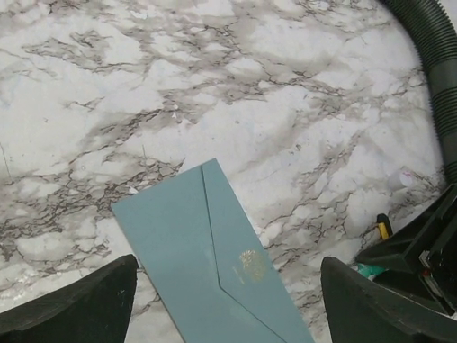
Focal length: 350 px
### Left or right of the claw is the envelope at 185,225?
Relative to the end effector, the envelope at 185,225 falls on the left.

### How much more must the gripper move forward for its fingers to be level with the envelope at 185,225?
The forward distance from the fingertips along the tool axis to the envelope at 185,225 is 12.6 cm.

